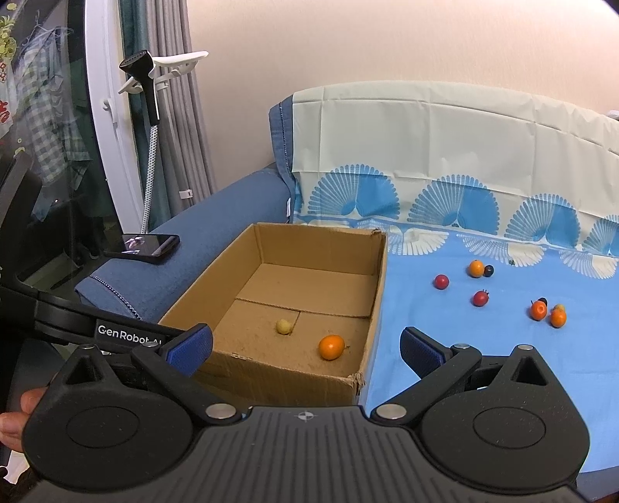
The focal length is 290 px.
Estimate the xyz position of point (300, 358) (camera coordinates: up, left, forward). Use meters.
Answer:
(-0.152, 0.009, 0.429)

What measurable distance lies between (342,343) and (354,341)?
0.042m

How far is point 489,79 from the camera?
0.643 m

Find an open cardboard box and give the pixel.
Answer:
(377, 279)

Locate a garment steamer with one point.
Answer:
(149,87)

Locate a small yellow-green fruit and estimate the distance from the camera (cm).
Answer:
(283, 326), 47.6 cm

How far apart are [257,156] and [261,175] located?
0.291 m

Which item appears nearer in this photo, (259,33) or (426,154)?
(426,154)

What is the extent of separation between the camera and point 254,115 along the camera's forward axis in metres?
1.025

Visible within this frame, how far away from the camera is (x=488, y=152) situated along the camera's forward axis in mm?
640

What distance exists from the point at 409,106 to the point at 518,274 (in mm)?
522

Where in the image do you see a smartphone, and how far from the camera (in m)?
(142, 248), 0.470 m

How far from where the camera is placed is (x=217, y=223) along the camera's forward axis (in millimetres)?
605

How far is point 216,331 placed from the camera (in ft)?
1.605

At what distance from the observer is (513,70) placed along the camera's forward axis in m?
0.589

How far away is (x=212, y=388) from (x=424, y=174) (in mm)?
718

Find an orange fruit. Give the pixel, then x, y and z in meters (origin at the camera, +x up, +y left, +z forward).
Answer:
(331, 347), at (-0.128, -0.036, 0.408)

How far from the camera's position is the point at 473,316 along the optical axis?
491 mm

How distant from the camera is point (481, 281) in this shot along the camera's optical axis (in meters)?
0.569

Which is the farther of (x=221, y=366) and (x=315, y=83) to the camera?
(x=315, y=83)

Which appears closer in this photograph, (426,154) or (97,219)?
(426,154)

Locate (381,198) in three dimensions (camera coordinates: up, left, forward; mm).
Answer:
(174, -213, 792)
